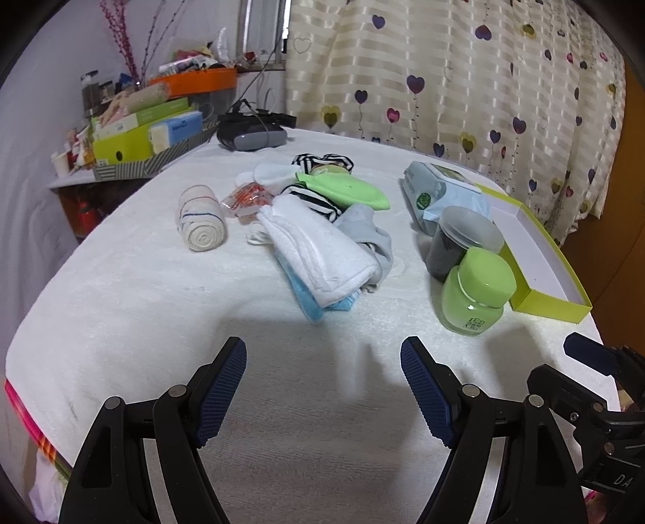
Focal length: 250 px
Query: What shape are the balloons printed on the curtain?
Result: They are heart-shaped.
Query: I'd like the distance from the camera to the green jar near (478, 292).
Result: Somewhere near 15.3 cm.
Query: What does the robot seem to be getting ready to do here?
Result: Sorting or packing tabletop items
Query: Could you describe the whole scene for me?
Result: A white-covered table holds a pile of small cloths, a rolled bandage, two lidded jars, a soft pack and an open yellow-green box. Black gripper jaws reach in from the bottom of the view. Behind the table are a curtain with heart-shaped balloon designs and a cluttered surface with boxes and containers.
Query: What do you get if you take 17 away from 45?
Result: 28
